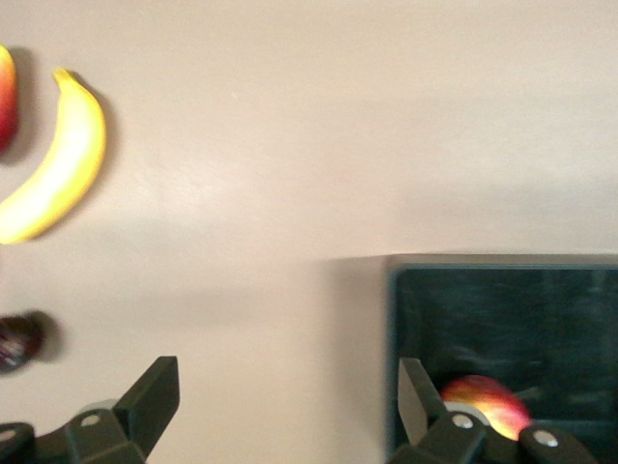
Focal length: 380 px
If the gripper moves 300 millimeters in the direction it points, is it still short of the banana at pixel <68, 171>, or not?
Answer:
no
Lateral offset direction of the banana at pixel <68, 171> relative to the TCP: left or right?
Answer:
left
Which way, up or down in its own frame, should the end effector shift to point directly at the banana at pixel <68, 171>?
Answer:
up
